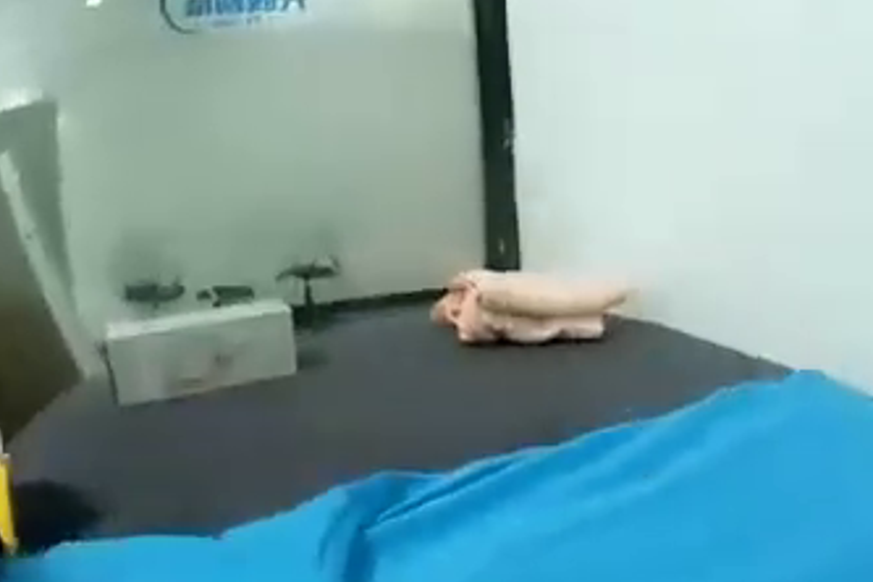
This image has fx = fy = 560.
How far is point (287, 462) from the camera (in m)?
0.334
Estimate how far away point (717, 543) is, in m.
0.218
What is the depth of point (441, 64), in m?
0.866
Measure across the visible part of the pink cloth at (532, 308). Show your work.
Physical size ≈ 22.4 cm
Edge pixels: (433, 308), (614, 308)
Size in pixels = 614 − 433 = 181 px
